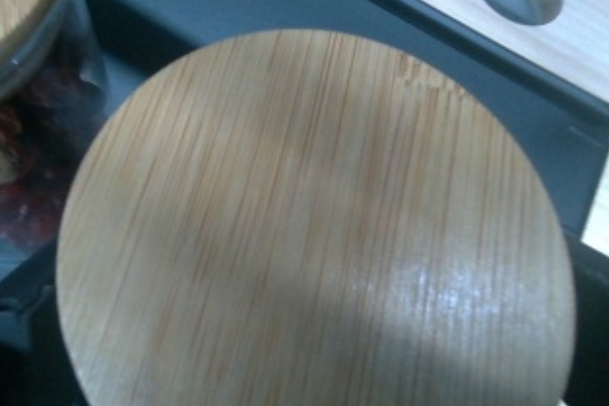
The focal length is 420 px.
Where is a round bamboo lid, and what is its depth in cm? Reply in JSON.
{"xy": [317, 234], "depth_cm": 5.4}
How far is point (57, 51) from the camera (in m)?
0.07
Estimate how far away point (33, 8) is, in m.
0.06
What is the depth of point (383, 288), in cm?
5.2
